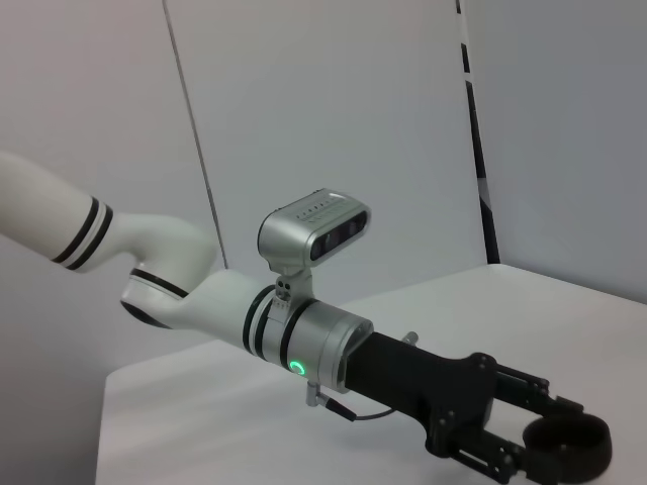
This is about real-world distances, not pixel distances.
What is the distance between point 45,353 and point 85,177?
0.223 m

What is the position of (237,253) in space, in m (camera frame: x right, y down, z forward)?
(-0.126, 0.012, 0.829)

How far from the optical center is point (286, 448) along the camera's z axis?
0.527 meters

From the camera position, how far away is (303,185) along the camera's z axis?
839 millimetres

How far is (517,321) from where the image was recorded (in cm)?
71.1

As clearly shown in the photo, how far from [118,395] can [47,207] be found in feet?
1.046

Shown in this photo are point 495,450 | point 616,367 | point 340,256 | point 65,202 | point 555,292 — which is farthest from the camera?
point 340,256

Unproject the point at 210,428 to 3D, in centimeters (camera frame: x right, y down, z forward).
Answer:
(-11.4, 17.7, 58.8)

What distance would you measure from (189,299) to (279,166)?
36.8 centimetres

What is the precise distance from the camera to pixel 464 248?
3.098 ft

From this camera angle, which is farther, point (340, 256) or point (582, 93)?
point (340, 256)

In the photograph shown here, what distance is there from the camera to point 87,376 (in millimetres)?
784

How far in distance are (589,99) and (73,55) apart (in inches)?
23.40

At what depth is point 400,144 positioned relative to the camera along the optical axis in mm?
875

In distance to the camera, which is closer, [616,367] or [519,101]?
[616,367]

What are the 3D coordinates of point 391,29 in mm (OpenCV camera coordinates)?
(83, -291, 835)

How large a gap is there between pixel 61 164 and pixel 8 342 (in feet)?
0.734

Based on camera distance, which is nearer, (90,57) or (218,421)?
(218,421)

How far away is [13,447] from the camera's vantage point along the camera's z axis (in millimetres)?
768

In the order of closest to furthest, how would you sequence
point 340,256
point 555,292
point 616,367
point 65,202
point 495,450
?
point 495,450 → point 65,202 → point 616,367 → point 555,292 → point 340,256

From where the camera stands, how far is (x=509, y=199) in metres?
0.906

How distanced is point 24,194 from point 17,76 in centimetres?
31.3

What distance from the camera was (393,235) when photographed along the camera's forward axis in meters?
0.900
